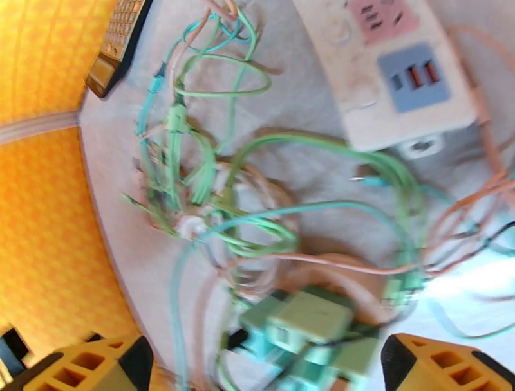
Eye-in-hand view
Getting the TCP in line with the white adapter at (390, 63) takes 6 cm to the right and 10 cm up.
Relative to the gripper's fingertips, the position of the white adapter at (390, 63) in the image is higher.
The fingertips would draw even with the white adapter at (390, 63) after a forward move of 8 cm.
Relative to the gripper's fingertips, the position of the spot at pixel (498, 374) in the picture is lower.
